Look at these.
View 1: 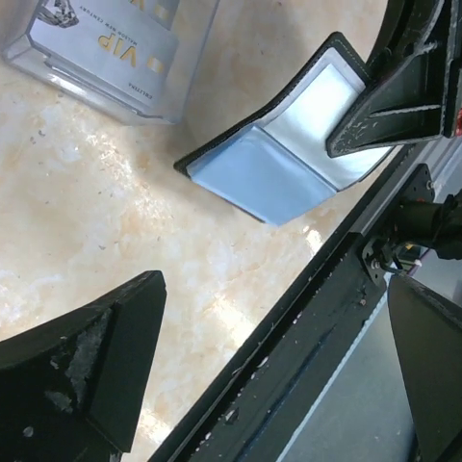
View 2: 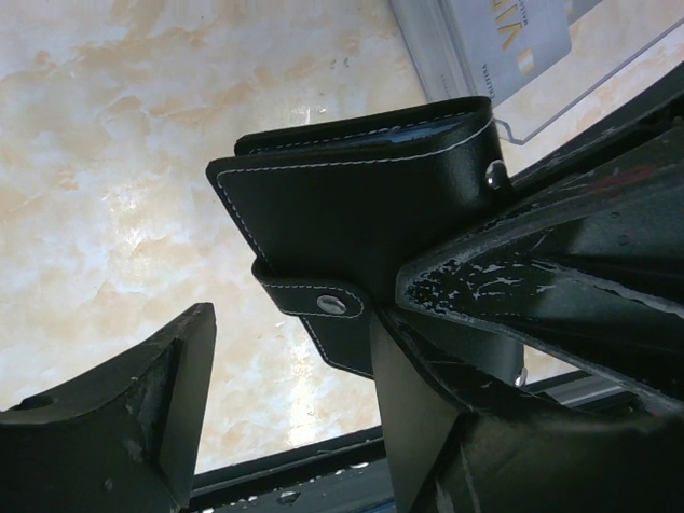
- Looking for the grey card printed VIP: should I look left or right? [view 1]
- left
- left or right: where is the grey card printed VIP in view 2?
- right
